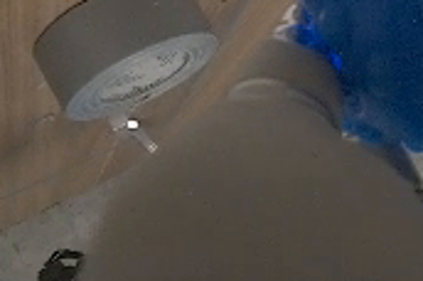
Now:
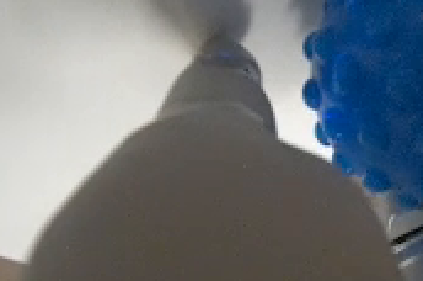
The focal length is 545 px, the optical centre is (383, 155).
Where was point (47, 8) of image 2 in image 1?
out of view
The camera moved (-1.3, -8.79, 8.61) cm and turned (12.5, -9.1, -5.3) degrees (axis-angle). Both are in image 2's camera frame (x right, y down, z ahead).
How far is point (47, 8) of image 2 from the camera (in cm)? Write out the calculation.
Match in image 1: out of view, so can't triangulate
Depth by eye ~ 9.4 cm
